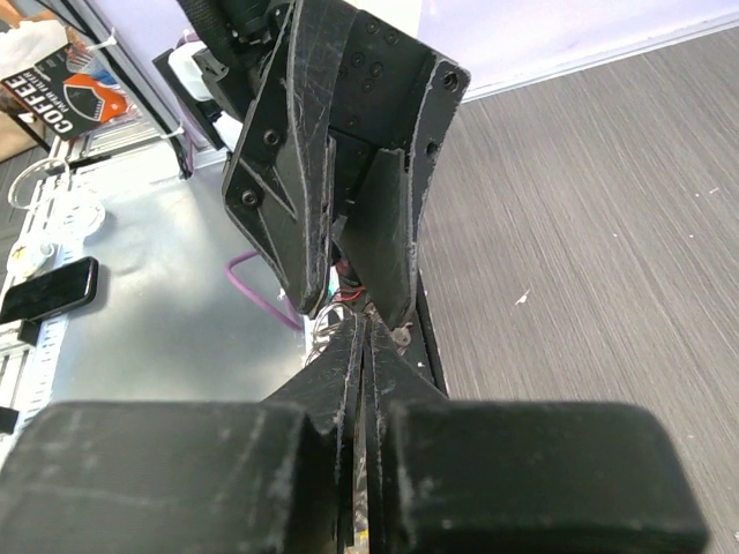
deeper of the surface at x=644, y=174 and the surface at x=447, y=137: The surface at x=447, y=137
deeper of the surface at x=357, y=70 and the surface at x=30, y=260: The surface at x=30, y=260
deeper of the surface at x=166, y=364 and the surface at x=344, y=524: The surface at x=166, y=364
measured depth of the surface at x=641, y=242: 47.6 centimeters
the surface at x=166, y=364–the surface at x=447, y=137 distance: 46.0 centimeters
